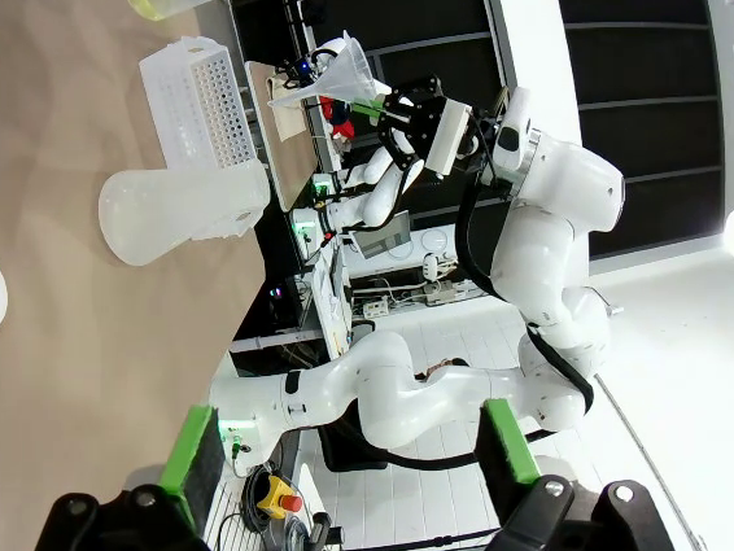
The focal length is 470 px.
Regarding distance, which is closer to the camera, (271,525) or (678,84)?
(271,525)

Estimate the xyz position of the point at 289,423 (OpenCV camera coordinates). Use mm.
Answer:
(-145, 279, 849)

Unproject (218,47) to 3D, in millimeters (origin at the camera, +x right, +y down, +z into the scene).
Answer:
(-239, -373, 677)

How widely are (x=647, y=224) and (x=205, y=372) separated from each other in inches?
214.17

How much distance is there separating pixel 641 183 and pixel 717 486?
3.404 meters

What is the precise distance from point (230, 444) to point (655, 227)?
17.774ft

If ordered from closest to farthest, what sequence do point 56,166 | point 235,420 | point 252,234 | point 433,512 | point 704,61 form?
point 56,166
point 235,420
point 252,234
point 433,512
point 704,61

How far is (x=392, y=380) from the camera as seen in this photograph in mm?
807

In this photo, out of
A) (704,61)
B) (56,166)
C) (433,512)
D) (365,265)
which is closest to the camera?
(56,166)

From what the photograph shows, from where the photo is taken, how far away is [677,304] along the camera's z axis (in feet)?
13.257

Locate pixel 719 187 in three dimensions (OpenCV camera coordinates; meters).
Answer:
(4.402, -1.114, 4.624)

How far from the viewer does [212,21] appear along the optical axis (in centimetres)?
365.9

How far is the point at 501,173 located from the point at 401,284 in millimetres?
4613

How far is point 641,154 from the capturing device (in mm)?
4394

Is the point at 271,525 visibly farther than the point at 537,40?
No

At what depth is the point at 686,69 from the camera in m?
4.038

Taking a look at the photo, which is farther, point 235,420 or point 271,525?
point 271,525

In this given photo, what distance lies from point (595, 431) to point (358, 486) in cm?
173.7

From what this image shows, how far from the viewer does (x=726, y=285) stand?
408.4 centimetres

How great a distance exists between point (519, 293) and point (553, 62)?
428.7 centimetres

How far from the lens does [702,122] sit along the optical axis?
4.294m

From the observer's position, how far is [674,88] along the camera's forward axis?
4.123 meters

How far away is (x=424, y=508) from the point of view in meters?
2.713
